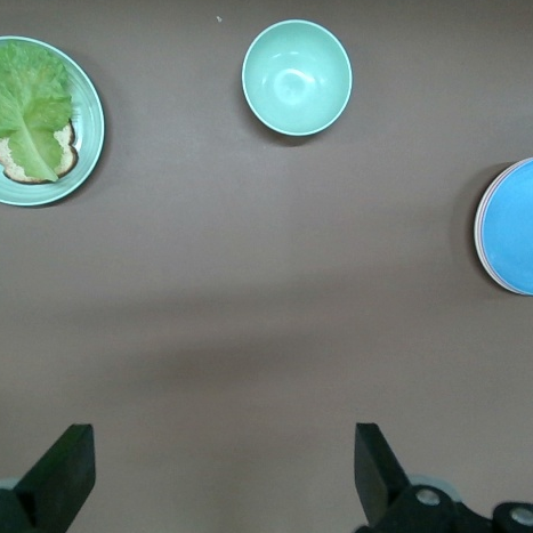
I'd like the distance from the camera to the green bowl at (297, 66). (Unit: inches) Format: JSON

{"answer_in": 22.3}

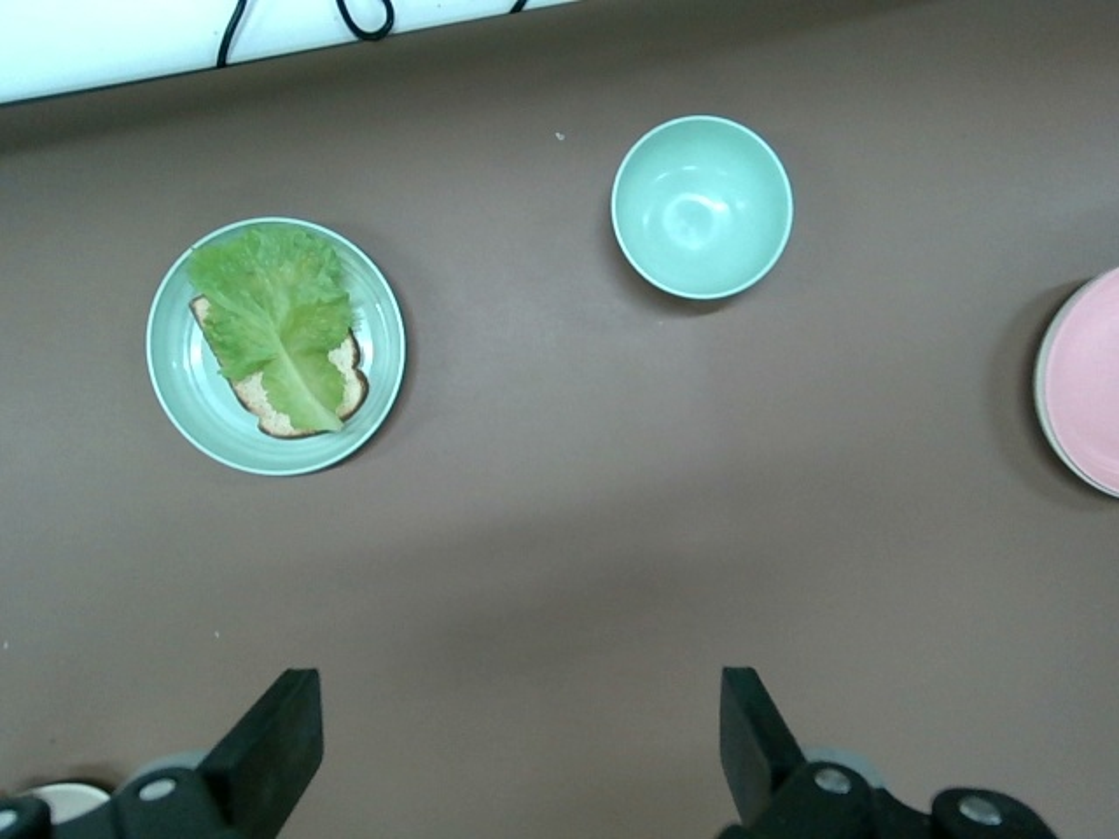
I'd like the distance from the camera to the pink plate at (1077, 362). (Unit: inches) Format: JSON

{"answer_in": 21.6}

